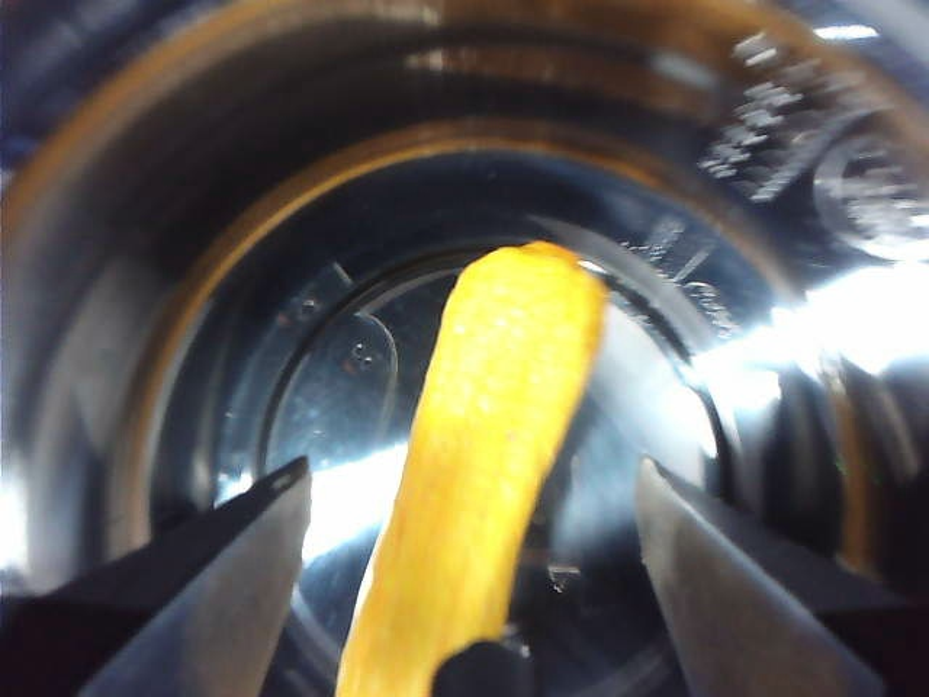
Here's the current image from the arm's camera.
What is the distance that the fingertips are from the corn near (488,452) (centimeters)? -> 0.6 cm.
